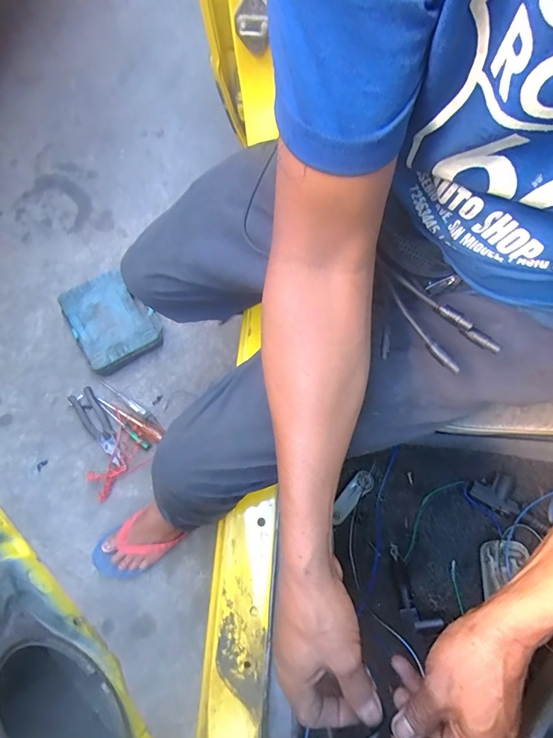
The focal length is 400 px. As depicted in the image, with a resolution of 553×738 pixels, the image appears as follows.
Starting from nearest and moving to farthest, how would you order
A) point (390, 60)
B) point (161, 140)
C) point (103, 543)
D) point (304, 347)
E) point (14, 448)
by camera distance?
point (390, 60) → point (304, 347) → point (103, 543) → point (14, 448) → point (161, 140)

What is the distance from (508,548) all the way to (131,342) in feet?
2.728

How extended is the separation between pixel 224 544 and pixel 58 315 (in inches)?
29.40

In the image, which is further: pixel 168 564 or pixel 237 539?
pixel 168 564

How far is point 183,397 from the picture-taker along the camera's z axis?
928 millimetres

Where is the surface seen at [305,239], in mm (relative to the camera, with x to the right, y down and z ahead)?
(20, -88, 270)

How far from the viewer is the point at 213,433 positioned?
39.0cm

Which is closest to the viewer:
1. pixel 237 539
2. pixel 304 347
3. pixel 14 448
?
pixel 304 347

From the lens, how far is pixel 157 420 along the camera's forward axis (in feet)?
3.006

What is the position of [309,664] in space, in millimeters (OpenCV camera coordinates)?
(25, 223, 299)

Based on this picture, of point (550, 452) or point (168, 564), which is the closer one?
point (550, 452)

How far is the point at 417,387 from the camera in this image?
0.365 meters

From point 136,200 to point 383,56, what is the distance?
1.128 m

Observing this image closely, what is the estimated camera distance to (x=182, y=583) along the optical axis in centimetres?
79.9

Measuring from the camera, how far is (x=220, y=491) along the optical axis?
1.351ft

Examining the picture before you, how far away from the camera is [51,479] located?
34.20 inches

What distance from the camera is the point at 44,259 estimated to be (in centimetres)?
105.0

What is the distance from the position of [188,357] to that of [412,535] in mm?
624

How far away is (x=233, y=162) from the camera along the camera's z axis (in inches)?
19.40

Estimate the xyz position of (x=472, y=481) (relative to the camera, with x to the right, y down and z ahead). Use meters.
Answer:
(0.310, 0.179, 0.630)

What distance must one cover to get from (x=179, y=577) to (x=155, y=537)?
9.8cm

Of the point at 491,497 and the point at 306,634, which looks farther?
the point at 491,497

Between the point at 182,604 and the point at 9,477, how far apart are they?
472 millimetres
